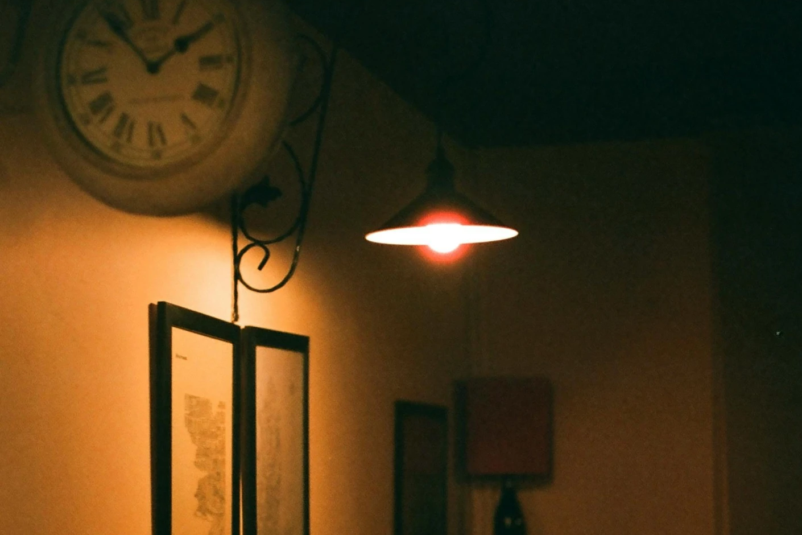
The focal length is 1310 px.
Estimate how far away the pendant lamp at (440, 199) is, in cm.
278.1
